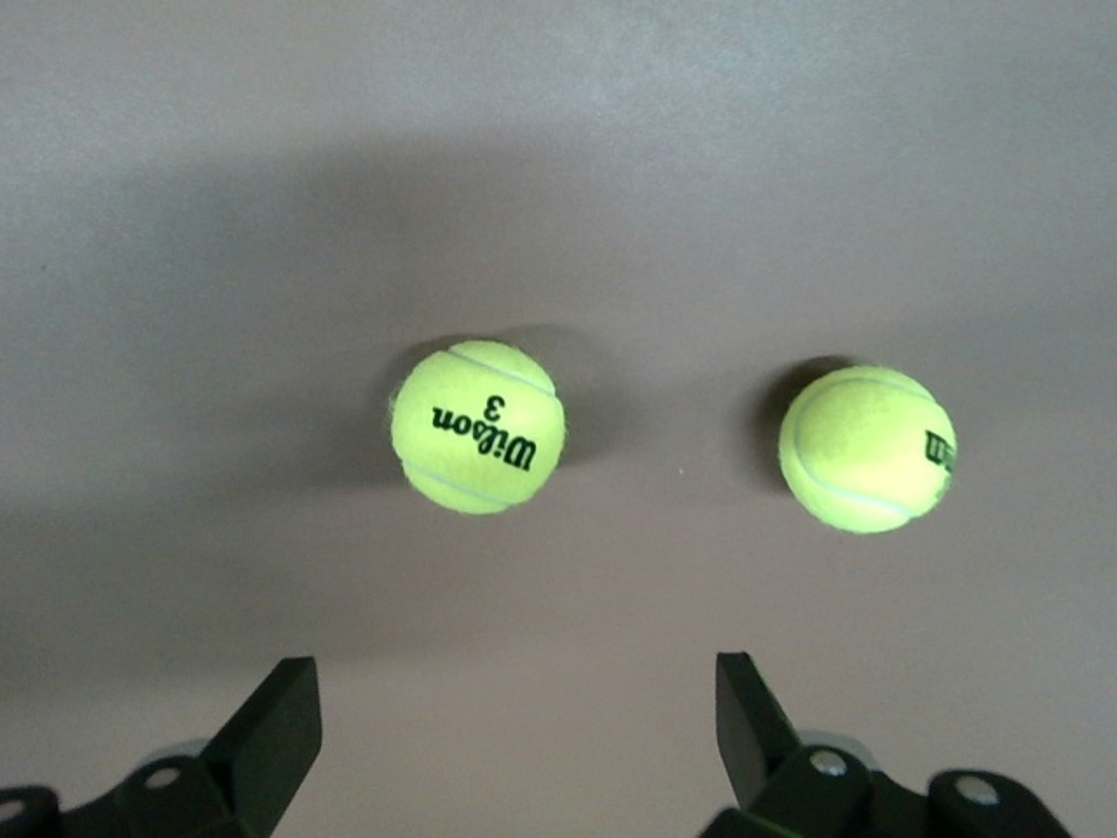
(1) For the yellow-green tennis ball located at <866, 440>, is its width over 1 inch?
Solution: yes
